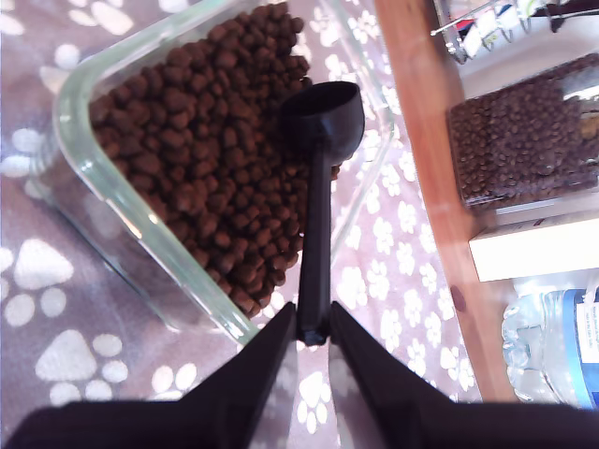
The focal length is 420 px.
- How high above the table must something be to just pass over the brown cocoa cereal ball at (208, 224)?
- ~1.8 inches.
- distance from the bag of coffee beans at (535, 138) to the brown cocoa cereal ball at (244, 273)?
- ~17.0 inches.
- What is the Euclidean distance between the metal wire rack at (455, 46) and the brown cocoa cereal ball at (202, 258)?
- ~20.6 inches.
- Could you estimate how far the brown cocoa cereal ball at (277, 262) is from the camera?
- ~7.4 inches.
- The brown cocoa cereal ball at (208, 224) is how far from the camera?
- ~6.5 inches.
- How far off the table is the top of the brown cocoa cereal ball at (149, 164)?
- ~1.8 inches.
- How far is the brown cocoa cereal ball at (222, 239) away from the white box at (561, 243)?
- ~16.8 inches.
